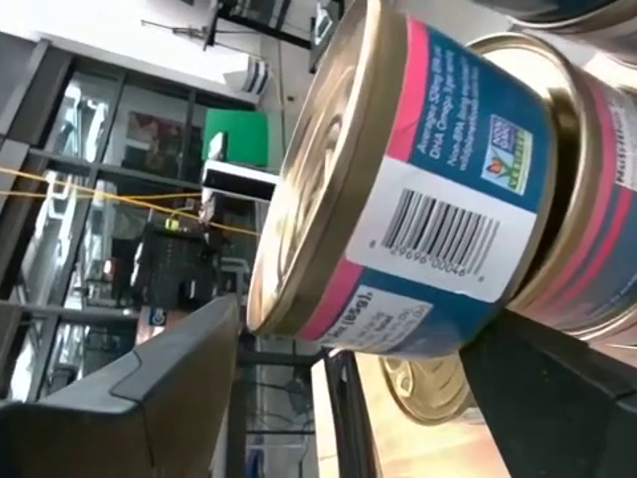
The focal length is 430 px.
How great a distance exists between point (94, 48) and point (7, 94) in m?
0.888

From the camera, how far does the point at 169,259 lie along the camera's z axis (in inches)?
90.34

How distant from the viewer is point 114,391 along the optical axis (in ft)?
0.197

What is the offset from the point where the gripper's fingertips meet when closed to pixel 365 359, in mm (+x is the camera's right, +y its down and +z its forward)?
(34, 92, 287)

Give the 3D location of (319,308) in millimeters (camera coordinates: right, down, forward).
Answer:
(0, 14, 85)

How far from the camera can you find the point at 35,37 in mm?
3903

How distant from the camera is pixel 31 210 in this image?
11.290 feet

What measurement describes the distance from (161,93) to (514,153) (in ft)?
15.752

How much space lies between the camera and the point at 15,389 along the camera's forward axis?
119.22 inches

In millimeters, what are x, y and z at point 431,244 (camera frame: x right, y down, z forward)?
(21, 1, 80)

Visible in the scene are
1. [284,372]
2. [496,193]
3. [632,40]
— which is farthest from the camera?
[284,372]

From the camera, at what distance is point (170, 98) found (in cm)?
437.5

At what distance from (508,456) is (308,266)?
5.4 cm

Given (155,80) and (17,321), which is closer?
(17,321)

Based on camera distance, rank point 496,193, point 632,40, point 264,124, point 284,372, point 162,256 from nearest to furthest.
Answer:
point 496,193 → point 632,40 → point 162,256 → point 284,372 → point 264,124

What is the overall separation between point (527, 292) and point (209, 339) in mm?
76

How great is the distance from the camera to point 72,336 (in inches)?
130.92

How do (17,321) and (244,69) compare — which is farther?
(244,69)

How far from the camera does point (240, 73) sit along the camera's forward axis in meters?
4.432

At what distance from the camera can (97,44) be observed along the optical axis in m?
4.020

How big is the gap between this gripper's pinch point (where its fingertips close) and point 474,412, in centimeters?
12.5

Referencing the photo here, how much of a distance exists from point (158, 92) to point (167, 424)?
189.27 inches

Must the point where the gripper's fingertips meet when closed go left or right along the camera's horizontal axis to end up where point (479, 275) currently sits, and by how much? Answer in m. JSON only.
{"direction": "right", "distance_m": 0.022}

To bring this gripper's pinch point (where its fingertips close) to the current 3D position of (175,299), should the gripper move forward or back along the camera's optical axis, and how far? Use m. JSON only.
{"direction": "forward", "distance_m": 2.118}

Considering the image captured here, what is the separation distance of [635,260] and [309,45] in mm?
3787

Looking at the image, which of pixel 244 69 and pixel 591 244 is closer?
pixel 591 244

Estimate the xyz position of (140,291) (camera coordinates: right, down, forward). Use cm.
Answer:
(-91.5, 26.9, 218.4)
